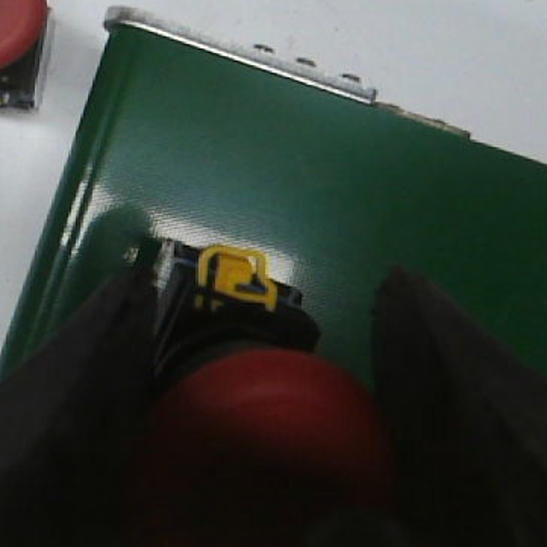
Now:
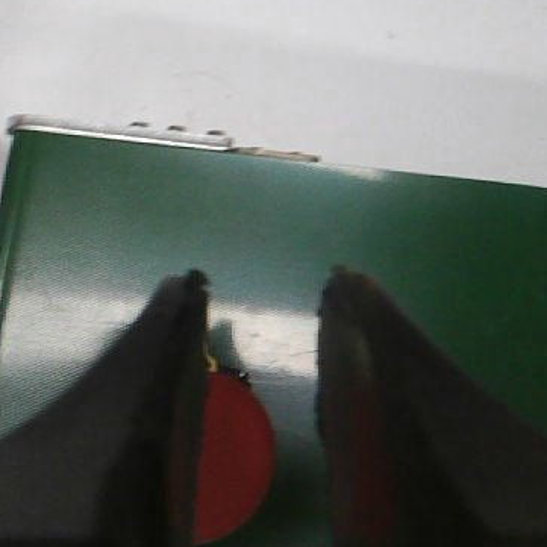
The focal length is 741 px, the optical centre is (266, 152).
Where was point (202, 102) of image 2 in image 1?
[305, 27]
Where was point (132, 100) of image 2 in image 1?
[227, 10]
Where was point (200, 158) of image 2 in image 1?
[331, 103]
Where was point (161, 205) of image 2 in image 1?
[276, 150]
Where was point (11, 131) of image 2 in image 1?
[109, 23]
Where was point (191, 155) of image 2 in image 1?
[321, 97]
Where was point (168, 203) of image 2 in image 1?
[285, 150]
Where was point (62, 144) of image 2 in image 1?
[174, 53]
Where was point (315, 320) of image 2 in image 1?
hidden
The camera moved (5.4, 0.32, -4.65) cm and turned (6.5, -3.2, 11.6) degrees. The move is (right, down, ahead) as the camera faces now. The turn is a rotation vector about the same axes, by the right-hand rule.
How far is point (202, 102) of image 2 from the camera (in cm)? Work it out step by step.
Same point in image 1: (305, 27)
Lens distortion: small
Corrected for the turn = (305, 27) rotated by (-6.5, 3.2, -11.6) degrees = (328, 102)
Parallax in x = 328 - 202 = 126 px
Pixels from centre = 328 - 266 = 62 px
Depth = (focal length * move right - pixels from centre * move ahead) / parallax = (741 * 5.4 - 62 * (-4.65)) / 126 = (4001.4 - (-288.3)) / 126 = 4289.7 / 126 = 34.0 cm
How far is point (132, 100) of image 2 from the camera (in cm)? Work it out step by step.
Same point in image 1: (227, 10)
Lens distortion: small
Corrected for the turn = (227, 10) rotated by (-6.5, 3.2, -11.6) degrees = (250, 102)
Parallax in x = 250 - 132 = 118 px
Pixels from centre = 250 - 266 = -16 px
Depth = (focal length * move right - pixels from centre * move ahead) / parallax = (741 * 5.4 - (-16) * (-4.65)) / 118 = (4001.4 - 74.4) / 118 = 3927 / 118 = 33.3 cm
